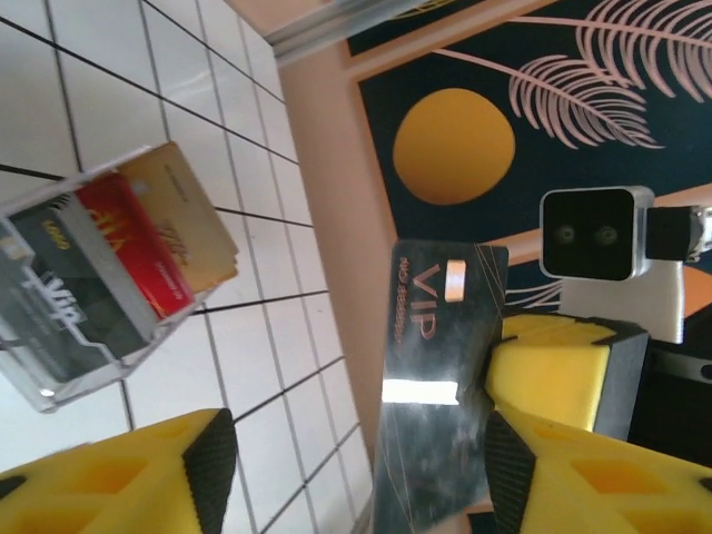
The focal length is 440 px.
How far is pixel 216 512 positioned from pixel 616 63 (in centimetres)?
73.7

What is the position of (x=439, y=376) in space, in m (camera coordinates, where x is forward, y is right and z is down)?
(0.126, 0.025, 0.031)

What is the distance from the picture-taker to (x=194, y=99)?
17.76 inches

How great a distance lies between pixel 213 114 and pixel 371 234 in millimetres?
314

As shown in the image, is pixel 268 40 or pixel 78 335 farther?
pixel 268 40

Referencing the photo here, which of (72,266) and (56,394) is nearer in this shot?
(72,266)

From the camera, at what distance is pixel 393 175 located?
701 mm

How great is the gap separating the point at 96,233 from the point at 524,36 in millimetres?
656

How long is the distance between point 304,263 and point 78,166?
0.34 m

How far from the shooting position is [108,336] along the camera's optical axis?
23.2cm

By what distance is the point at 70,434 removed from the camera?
0.814ft

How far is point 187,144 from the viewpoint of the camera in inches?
16.60

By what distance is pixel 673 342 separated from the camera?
0.629ft

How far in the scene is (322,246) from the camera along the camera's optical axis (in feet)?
2.27

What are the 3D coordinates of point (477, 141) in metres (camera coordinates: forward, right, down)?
(0.664, 0.188, -0.193)

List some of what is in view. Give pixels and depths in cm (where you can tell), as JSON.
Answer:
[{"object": "dark VIP card", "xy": [439, 377], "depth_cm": 12.6}, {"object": "tan card", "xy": [184, 223], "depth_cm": 28.0}, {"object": "red card", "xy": [128, 250], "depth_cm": 24.8}, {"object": "clear box", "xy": [67, 334]}]

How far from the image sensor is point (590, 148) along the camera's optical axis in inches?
24.35

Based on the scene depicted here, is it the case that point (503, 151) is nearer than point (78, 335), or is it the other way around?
point (78, 335)
